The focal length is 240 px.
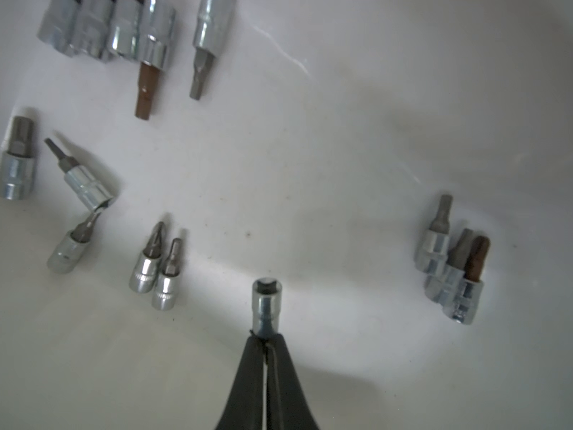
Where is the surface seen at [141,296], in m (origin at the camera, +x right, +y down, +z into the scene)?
(-0.075, 0.039, 0.117)

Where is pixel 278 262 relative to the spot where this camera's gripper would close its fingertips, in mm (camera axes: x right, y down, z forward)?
(5, -28, 21)

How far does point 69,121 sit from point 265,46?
0.285 ft

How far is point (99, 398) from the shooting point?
0.090 meters

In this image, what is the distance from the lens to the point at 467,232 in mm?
116

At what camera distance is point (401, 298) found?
4.99 inches

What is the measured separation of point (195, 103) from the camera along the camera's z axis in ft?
0.309

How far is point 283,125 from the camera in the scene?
10.0cm

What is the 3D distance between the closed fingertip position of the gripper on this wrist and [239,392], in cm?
2.9

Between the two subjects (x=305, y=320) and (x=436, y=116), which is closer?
(x=436, y=116)

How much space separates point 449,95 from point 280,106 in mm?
65

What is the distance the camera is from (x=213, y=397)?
0.396 ft

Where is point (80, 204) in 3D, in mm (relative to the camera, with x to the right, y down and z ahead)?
(-96, -5, 102)

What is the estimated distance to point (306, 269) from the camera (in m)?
0.119

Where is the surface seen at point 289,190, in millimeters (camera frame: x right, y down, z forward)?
(1, -10, 108)

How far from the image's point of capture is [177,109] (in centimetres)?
9.4

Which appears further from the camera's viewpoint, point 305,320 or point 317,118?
point 305,320

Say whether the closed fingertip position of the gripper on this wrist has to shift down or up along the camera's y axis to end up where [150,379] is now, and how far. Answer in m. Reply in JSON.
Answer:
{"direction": "down", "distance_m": 0.022}

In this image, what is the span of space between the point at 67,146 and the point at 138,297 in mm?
73

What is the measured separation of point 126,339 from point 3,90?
0.111 metres

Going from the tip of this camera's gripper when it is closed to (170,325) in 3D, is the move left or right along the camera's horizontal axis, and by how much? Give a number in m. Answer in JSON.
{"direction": "left", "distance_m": 0.052}

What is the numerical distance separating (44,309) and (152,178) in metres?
0.072

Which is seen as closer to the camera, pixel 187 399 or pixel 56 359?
pixel 56 359

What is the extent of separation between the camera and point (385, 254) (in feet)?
0.392

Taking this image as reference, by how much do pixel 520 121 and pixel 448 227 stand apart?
46mm
